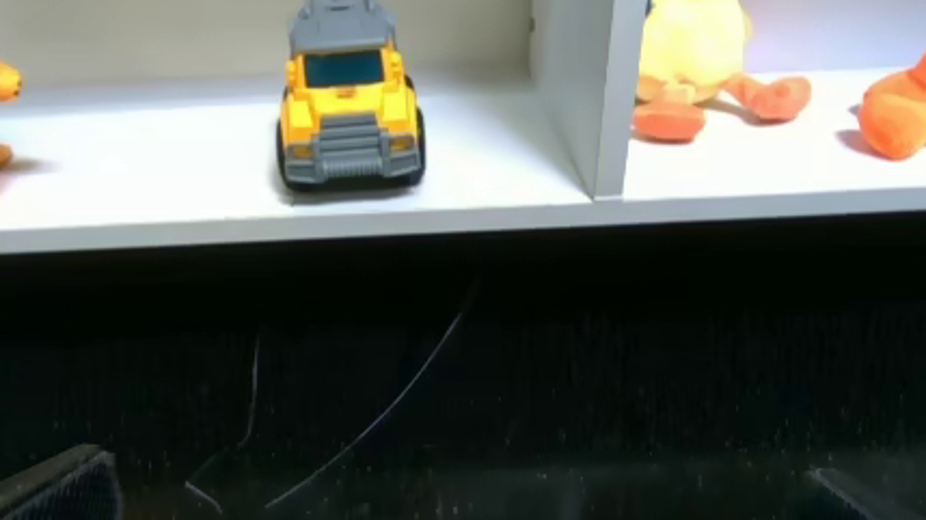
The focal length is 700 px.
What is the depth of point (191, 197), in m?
0.307
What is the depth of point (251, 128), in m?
0.372
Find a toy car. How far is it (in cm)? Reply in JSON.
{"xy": [352, 134], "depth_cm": 27.4}
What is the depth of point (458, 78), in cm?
42.5
